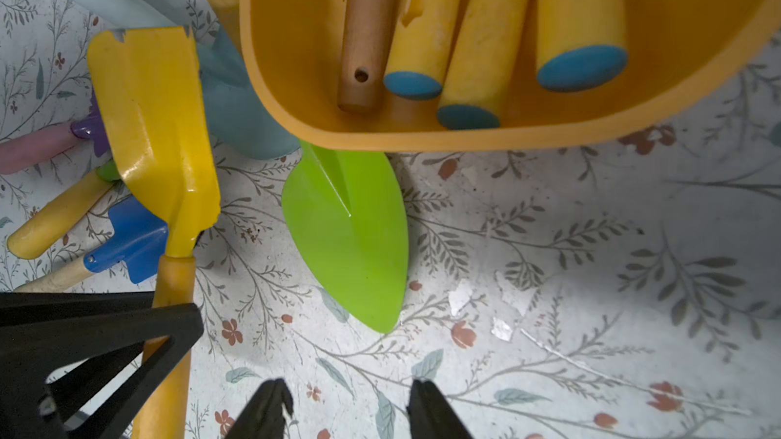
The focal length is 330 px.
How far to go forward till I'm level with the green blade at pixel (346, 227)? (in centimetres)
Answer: 10.3
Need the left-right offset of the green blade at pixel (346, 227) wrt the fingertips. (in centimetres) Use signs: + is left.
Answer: 0.3
